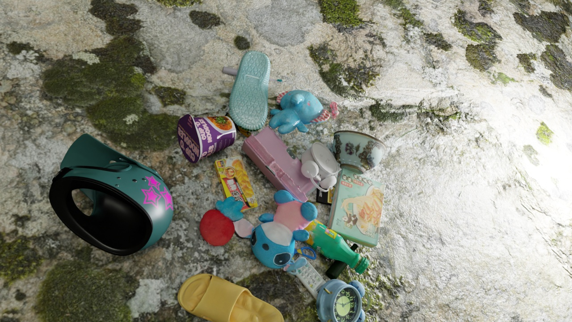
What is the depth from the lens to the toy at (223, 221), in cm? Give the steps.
Opposite edges: (234, 197), (208, 243)
Real size across the view ≈ 13.2 cm
Apparent size = √((234 - 208)² + (243 - 197)²) = 53 px
Focal length ≈ 410 px
Distance = focal length × real size / apparent size = 410 × 13.2 / 53 = 102.1 cm
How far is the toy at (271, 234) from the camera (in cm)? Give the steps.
Opposite edges: (254, 254), (315, 205)
Real size across the view ≈ 19.7 cm
Apparent size = √((315 - 254)² + (254 - 205)²) = 78 px
Distance = focal length × real size / apparent size = 410 × 19.7 / 78 = 103.6 cm
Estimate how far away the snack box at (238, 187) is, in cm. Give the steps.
Opposite edges: (226, 158), (245, 210)
Real size across the view ≈ 14.8 cm
Apparent size = √((245 - 226)² + (210 - 158)²) = 55 px
Distance = focal length × real size / apparent size = 410 × 14.8 / 55 = 110.3 cm
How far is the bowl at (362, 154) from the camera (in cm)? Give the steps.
Opposite edges: (333, 150), (385, 150)
Real size across the view ≈ 15.4 cm
Apparent size = 385 - 333 = 52 px
Distance = focal length × real size / apparent size = 410 × 15.4 / 52 = 121.4 cm
